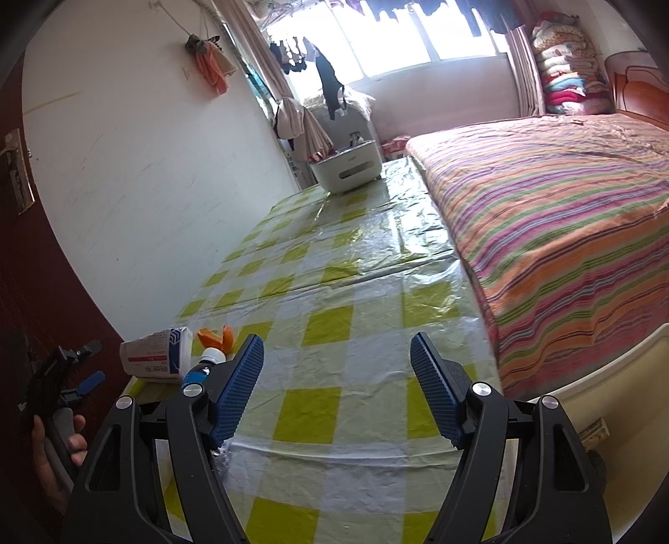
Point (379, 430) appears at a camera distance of 165 millimeters.
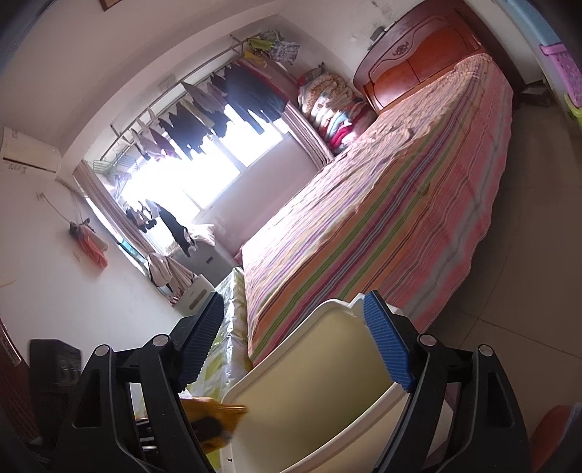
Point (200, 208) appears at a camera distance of 2818 millimeters.
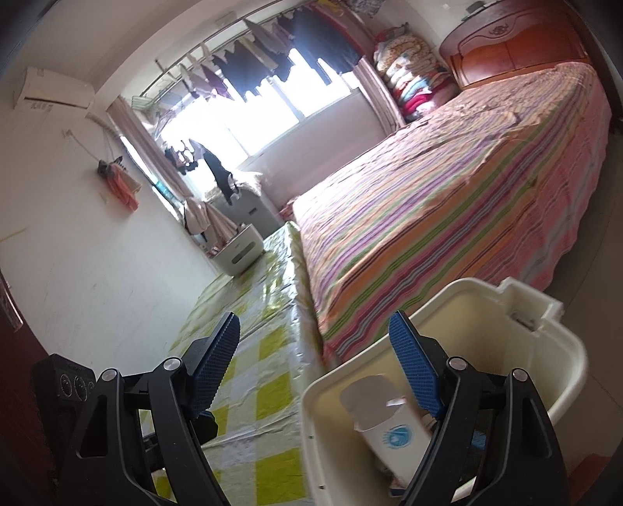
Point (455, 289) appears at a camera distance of 210 millimeters.
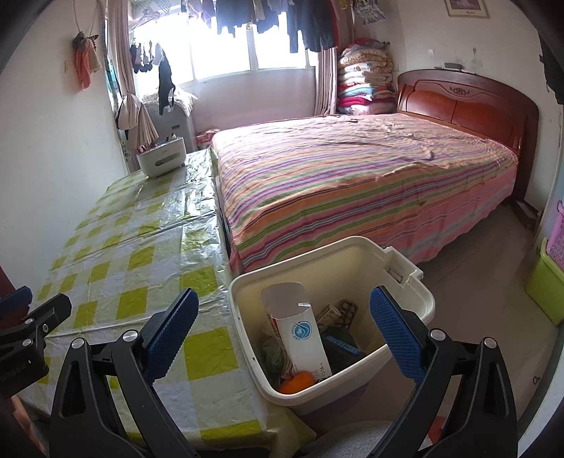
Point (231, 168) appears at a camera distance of 712 millimeters.
